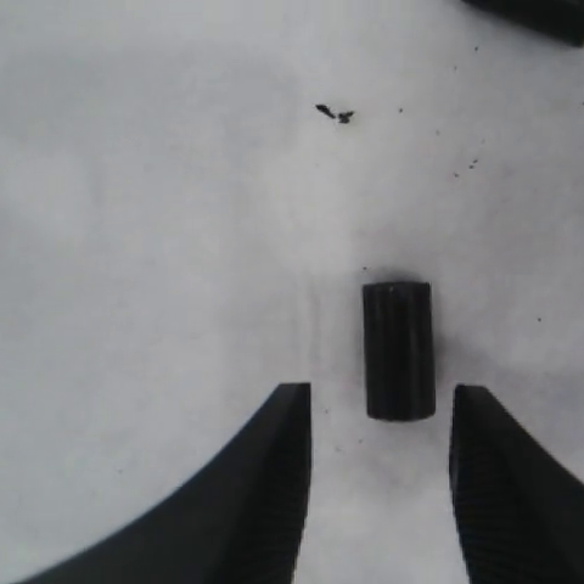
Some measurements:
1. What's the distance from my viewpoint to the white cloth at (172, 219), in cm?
17 cm
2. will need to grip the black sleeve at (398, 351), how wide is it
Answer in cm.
2 cm
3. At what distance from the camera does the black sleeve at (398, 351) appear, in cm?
15 cm
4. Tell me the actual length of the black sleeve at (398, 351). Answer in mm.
34 mm
